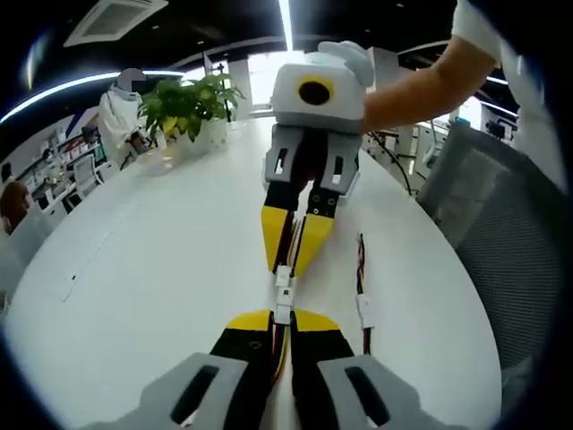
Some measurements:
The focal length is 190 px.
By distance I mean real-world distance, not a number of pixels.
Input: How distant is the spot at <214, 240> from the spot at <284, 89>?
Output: 18.7 centimeters
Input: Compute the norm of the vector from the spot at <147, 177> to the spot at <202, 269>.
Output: 52.4 centimeters
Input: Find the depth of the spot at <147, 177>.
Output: 49.9 centimeters
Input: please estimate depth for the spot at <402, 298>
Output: 14.0 centimeters
